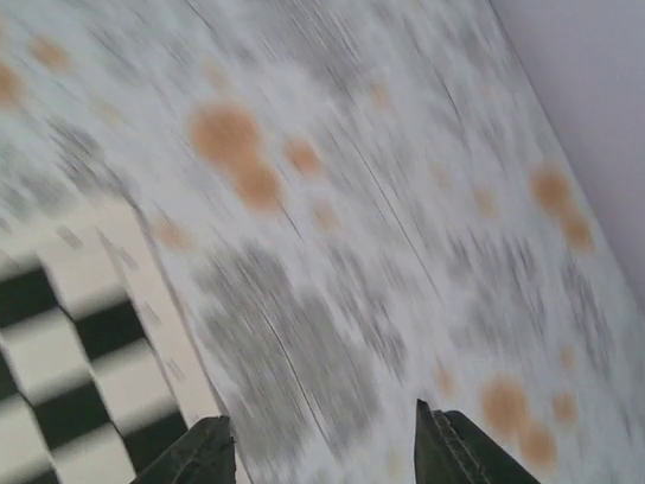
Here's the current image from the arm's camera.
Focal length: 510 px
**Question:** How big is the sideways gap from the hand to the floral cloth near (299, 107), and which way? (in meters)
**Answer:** Left: 0.029 meters

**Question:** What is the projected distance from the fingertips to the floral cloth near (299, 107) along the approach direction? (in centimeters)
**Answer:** About 30.7 centimeters

